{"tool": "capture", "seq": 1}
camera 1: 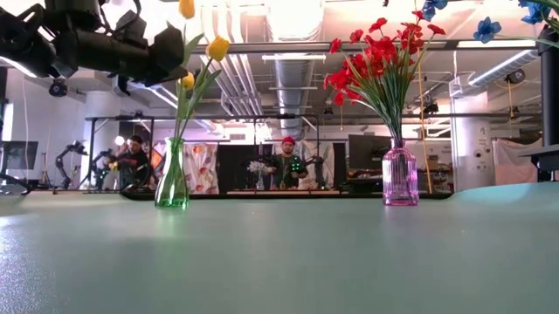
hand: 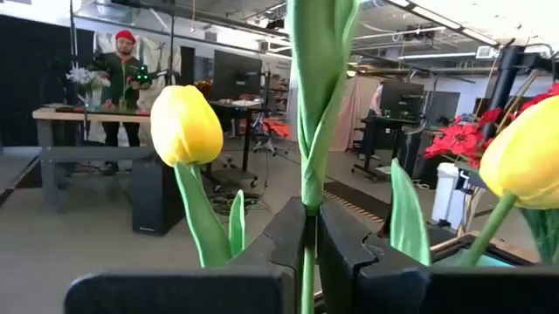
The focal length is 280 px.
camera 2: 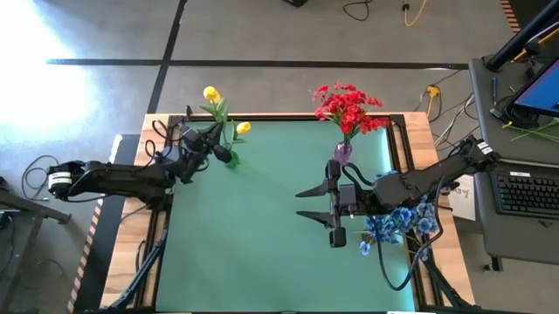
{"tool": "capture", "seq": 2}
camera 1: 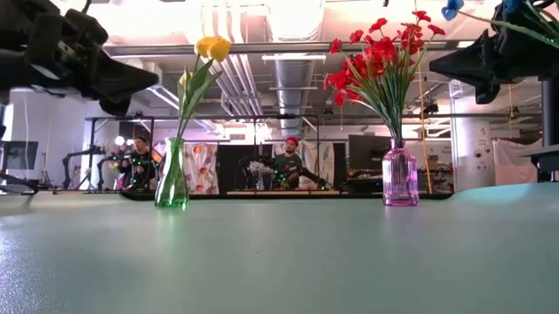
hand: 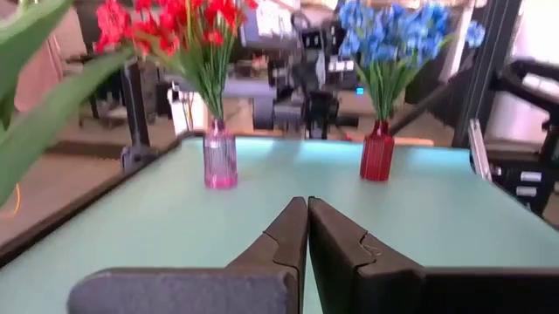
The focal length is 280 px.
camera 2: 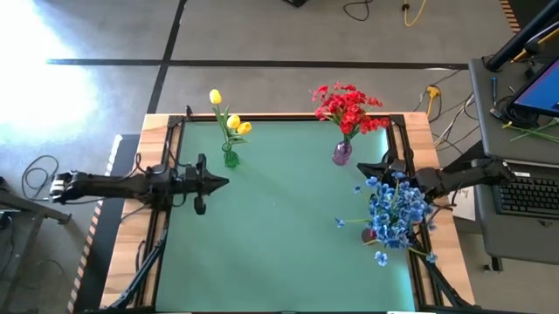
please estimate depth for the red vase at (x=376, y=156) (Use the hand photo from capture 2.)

About 0.56m.

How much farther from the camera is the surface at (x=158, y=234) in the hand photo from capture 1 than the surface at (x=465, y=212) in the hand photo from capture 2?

1.67m.

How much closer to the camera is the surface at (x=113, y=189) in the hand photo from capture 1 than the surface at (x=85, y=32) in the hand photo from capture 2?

0.50m.

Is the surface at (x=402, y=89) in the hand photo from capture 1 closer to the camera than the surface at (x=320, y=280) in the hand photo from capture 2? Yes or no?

No.

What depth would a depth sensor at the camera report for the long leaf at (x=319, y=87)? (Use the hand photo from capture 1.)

About 0.09m.

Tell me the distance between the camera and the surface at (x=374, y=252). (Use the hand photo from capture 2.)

About 0.06m.

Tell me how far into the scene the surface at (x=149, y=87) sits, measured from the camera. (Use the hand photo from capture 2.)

About 3.64m.

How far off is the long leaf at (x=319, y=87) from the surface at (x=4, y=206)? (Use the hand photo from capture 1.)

About 3.21m.

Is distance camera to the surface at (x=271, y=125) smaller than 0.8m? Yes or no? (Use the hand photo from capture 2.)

No.

